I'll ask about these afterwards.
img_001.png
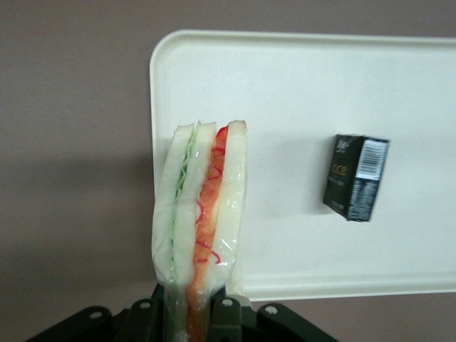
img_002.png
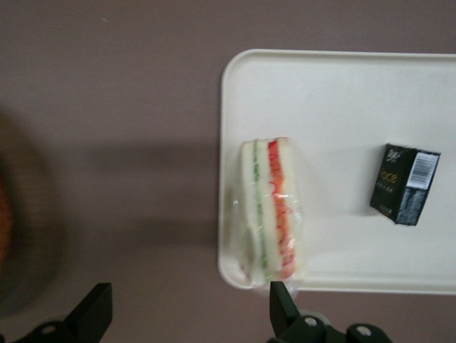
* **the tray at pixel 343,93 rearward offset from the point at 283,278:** 6.4 cm
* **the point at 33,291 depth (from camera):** 34.9 cm
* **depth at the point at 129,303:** 35.1 cm
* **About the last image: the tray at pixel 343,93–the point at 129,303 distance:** 35.7 cm
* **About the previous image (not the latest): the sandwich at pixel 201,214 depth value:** 13.4 cm
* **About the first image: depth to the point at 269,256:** 30.0 cm
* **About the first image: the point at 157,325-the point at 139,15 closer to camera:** The point at 157,325
